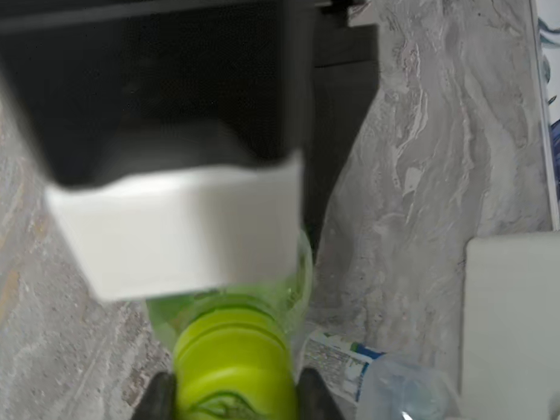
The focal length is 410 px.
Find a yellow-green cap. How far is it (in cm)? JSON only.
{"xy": [230, 356], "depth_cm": 8.5}
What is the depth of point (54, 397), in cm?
29.5
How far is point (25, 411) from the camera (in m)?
0.287
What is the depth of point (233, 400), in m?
0.083
